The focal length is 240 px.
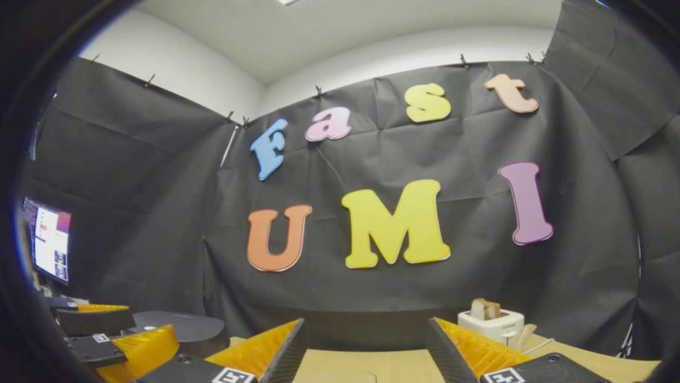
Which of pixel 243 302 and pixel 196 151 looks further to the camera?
pixel 196 151

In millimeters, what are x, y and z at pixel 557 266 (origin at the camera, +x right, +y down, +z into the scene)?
(697, 231, 505)

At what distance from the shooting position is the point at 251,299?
2.881ft

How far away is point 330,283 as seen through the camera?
2.585 ft

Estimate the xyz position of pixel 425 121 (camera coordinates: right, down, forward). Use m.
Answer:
(0.345, -0.348, 0.944)

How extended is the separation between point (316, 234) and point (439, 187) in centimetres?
49.3

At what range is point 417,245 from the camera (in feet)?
2.380

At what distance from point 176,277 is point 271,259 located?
544 mm

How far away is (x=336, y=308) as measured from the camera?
2.407 ft

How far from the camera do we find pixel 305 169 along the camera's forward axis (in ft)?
3.583

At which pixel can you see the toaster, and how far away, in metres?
(491,322), 0.407 metres

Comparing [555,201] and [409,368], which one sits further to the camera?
[555,201]

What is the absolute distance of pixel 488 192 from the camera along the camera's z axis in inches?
27.35

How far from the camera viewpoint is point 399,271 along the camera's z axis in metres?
0.716

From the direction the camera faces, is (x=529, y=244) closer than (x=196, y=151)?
Yes

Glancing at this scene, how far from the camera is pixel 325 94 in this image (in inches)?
52.02

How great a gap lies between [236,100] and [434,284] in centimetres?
236.9

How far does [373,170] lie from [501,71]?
902mm

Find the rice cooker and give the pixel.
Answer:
(187, 329)
